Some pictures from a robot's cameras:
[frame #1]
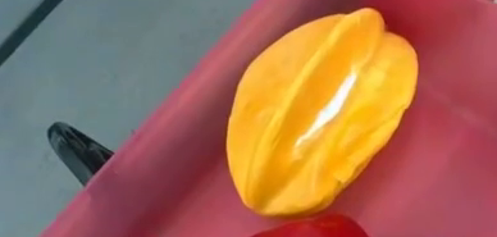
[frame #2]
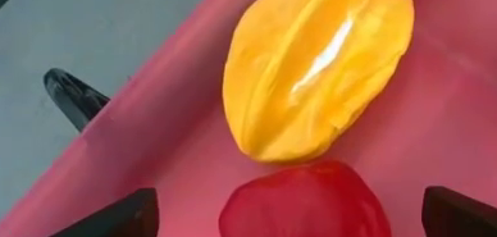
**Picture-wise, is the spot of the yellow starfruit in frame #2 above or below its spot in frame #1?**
Above

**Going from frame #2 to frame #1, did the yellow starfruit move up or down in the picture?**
Down

